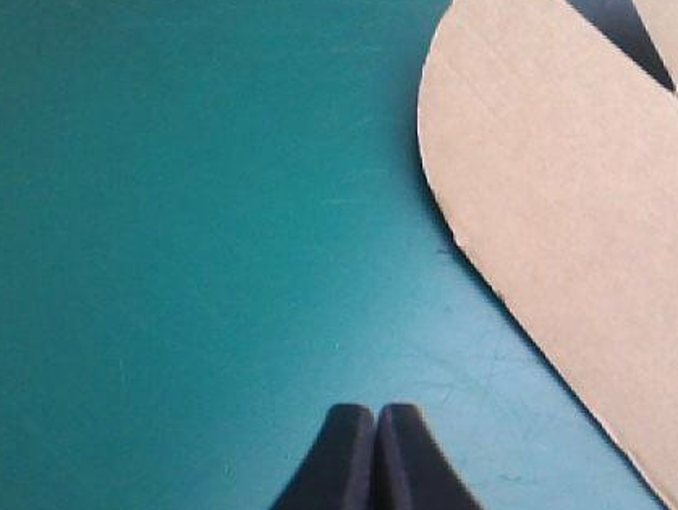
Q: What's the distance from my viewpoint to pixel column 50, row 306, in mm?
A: 309 millimeters
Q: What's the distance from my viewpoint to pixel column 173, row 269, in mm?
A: 312 millimeters
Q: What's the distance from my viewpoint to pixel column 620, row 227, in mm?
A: 305 millimeters
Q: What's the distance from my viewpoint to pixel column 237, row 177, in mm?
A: 330 millimeters
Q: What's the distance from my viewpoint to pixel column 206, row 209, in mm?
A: 324 millimeters
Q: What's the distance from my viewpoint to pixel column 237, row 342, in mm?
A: 296 millimeters
